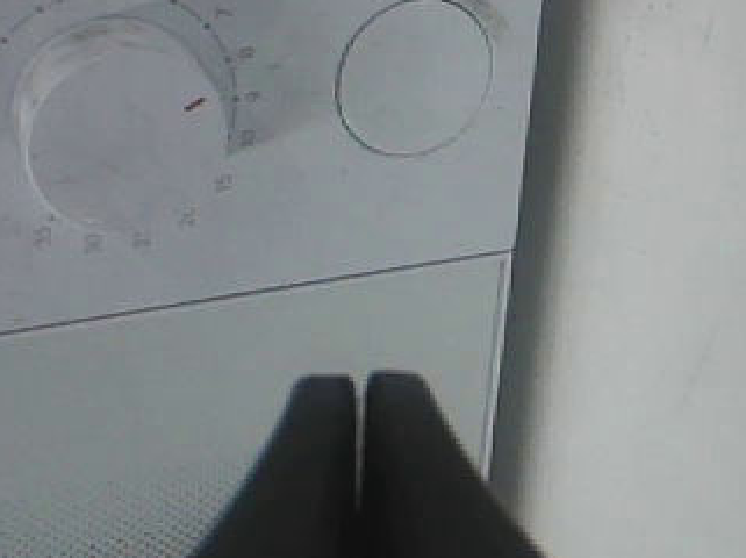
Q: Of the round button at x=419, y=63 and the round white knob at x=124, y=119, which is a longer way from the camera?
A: the round button
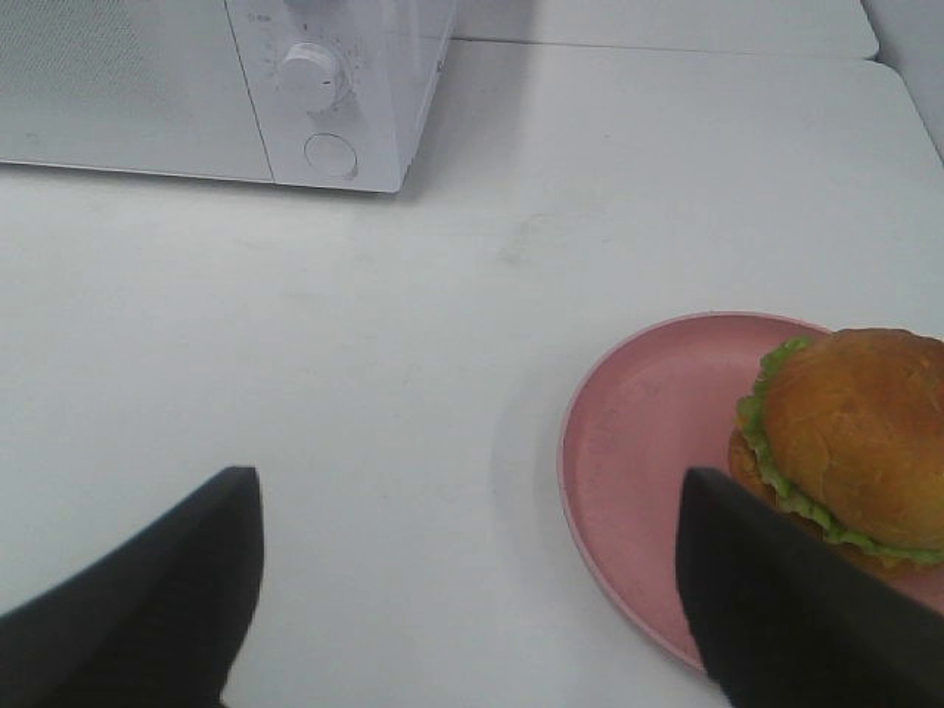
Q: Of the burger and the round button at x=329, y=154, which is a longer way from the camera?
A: the round button
